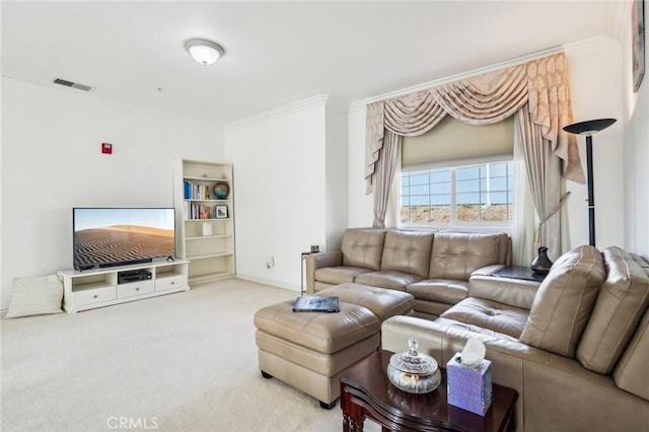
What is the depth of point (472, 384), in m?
1.104
